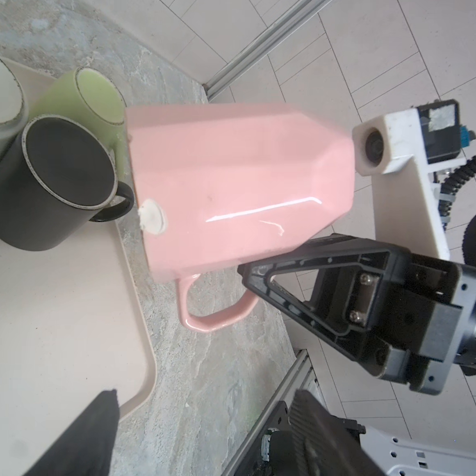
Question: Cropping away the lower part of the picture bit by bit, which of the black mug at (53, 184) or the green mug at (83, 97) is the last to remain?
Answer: the green mug

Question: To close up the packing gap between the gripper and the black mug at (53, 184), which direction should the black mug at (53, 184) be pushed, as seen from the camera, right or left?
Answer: right

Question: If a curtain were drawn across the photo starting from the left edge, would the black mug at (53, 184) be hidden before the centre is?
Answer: yes

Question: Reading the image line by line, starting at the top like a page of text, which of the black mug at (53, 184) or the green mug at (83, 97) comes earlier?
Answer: the green mug

